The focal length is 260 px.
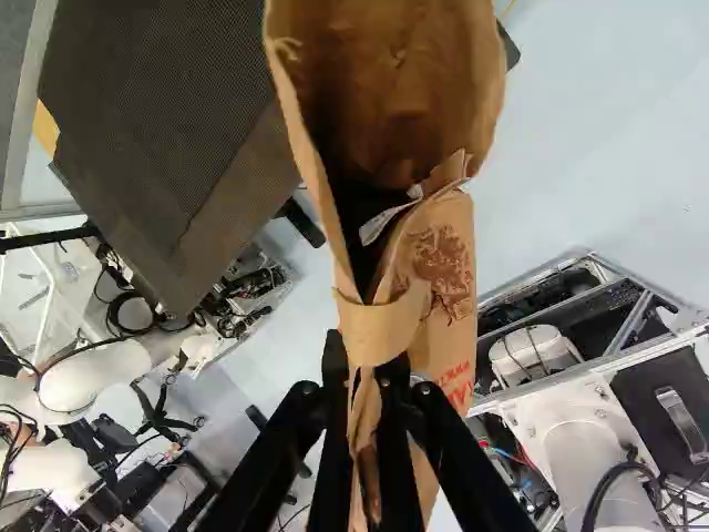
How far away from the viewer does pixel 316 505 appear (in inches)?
3.19

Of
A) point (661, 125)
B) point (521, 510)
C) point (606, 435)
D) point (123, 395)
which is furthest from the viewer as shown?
point (123, 395)

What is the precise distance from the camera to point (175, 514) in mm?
2249

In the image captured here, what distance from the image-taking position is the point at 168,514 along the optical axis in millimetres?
2241

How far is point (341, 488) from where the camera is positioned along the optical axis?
86 millimetres

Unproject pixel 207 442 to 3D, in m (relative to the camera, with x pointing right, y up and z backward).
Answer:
(-1.233, -1.305, -2.054)

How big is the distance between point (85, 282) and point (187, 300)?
43.6 cm

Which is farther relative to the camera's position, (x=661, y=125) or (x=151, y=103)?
(x=661, y=125)

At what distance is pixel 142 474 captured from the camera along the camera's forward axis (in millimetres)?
2288

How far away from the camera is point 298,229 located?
115.0 cm

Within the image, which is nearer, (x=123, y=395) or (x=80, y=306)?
(x=80, y=306)

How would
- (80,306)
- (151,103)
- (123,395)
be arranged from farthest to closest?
(123,395) > (80,306) > (151,103)

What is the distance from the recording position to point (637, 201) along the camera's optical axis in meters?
0.79

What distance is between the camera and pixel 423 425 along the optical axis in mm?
122

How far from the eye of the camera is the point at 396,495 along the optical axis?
0.273 feet

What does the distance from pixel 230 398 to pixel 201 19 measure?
1.94 m

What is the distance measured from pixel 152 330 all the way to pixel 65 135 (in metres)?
0.57

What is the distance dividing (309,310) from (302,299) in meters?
0.07

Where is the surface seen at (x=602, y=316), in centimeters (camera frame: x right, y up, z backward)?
(56.9, -9.5, -62.2)

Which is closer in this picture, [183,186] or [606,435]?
[606,435]

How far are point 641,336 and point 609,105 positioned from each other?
2.289ft

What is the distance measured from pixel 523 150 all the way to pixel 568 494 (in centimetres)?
90.1

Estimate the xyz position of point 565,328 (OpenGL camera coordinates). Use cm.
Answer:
(50.0, -12.9, -65.0)
